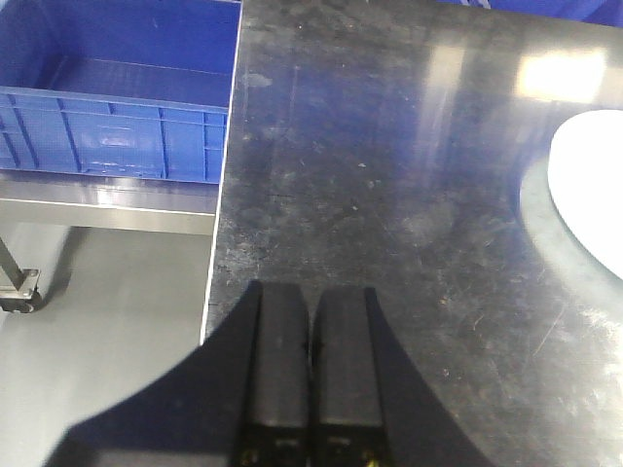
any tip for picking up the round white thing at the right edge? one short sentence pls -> Move the camera right to see all of it first, then grip it gently by the rim.
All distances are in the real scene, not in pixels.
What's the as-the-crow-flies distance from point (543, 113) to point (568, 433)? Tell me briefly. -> Approximately 0.264 m.
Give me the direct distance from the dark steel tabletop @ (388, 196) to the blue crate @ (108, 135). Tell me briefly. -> Looks like 0.549 m.
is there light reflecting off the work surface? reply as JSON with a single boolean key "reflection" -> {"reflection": true}
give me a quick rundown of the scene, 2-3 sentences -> A dark, shiny work surface with a scuffed finish fills the middle of the view, with a round white item partly cut off at the right. Black gripper fingers reach in from the bottom. To the left, past the edge of the surface, there's a blue plastic container with ribbed sides, above a plain grey floor.
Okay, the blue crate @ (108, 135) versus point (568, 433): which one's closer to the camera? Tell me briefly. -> The nearer one is point (568, 433).
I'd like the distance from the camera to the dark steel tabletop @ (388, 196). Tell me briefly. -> 0.318 m or so.
